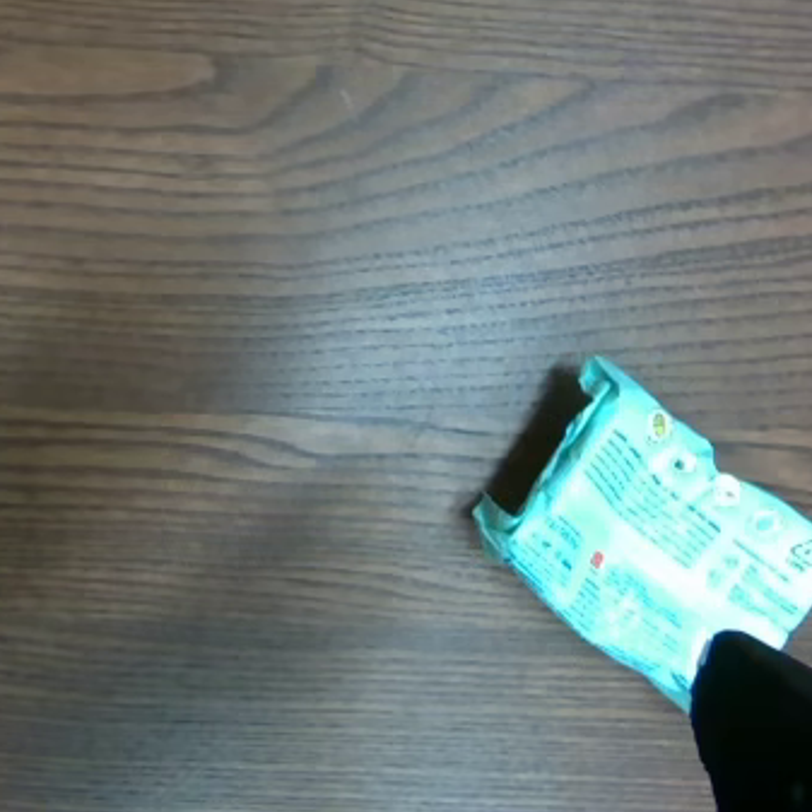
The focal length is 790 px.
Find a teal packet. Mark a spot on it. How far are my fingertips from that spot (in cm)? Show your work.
Where the fingertips would meet: at (310, 666), depth ~ 9.5 cm
Teal packet: at (661, 552), depth ~ 25.2 cm
Forward = object depth - fingertip depth = 25.2 - 9.5 = 15.7 cm
Right of the fingertips ~ 11.2 cm
Down from the fingertips ~ 1.9 cm
Distance = sqrt(forward**2 + right**2 + down**2) = sqrt(15.7**2 + 11.2**2 + 1.9**2) = 19.4 cm
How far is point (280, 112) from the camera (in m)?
0.267
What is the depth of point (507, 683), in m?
0.271
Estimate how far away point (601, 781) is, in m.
0.273
